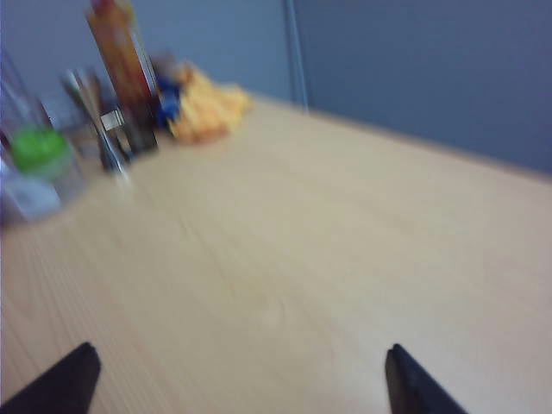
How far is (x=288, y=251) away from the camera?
0.465 m

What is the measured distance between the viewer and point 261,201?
0.559 m

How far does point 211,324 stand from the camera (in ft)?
1.306

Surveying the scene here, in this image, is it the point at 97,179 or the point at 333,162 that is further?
the point at 97,179

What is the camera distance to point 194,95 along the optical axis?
32.60 inches

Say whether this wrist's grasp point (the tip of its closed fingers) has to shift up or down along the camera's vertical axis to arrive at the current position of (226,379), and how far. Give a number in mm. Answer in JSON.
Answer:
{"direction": "down", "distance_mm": 116}

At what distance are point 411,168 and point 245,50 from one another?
3.882 feet

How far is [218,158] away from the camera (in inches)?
27.21

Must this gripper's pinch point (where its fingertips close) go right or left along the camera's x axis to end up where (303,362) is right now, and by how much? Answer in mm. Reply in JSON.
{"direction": "right", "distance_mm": 29}

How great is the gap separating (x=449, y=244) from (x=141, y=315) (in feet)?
1.123

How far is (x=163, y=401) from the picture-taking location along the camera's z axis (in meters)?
0.341

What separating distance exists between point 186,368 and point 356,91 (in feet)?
4.634

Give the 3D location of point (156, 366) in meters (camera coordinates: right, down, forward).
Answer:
(-0.117, 0.151, 0.370)

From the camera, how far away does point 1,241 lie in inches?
23.23

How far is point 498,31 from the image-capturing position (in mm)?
1038

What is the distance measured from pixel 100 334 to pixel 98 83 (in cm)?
50.0

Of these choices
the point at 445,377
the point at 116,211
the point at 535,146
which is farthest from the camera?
the point at 535,146

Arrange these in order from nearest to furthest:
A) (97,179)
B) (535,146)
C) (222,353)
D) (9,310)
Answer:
(222,353)
(9,310)
(97,179)
(535,146)

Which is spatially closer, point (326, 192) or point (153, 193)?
point (326, 192)

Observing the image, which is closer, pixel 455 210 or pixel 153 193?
pixel 455 210

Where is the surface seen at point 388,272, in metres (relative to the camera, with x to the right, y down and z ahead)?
(0.113, 0.071, 0.412)

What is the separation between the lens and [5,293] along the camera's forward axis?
1.612ft

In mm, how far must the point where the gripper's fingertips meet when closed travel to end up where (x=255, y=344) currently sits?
290

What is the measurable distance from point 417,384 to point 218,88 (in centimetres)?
86.3

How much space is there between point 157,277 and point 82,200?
27.6 cm

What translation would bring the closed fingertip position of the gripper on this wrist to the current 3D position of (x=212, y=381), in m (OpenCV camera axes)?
(-0.051, 0.118, 0.252)

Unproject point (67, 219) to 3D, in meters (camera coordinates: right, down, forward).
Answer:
(-0.331, 0.021, 0.612)
